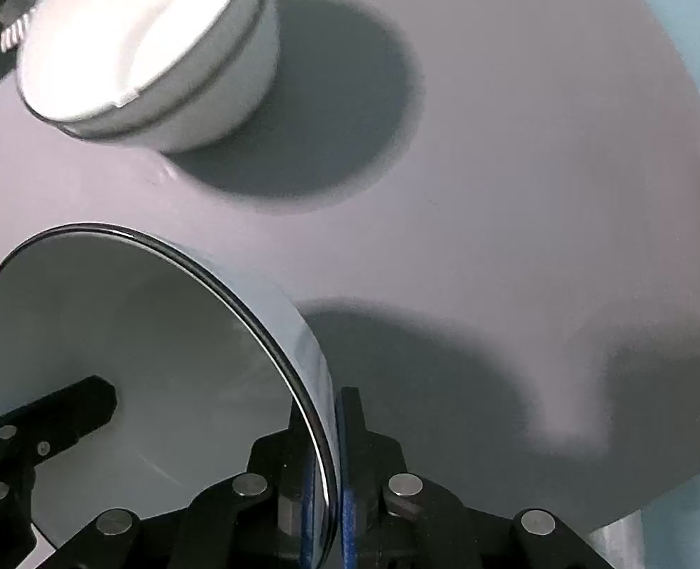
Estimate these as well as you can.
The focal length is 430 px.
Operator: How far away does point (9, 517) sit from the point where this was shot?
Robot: Its depth is about 0.07 metres.
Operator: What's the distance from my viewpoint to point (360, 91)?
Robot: The camera is 0.20 metres from point (360, 91).
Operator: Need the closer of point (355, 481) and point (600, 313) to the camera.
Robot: Point (355, 481), it seems.
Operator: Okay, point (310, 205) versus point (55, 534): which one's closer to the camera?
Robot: Point (55, 534), I think.
